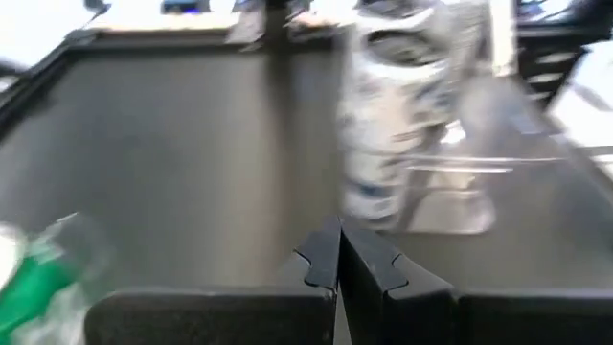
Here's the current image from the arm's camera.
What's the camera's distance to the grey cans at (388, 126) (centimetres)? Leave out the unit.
22.3
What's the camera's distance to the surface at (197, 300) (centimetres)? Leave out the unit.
3.5
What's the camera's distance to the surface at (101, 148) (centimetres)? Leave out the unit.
37.7
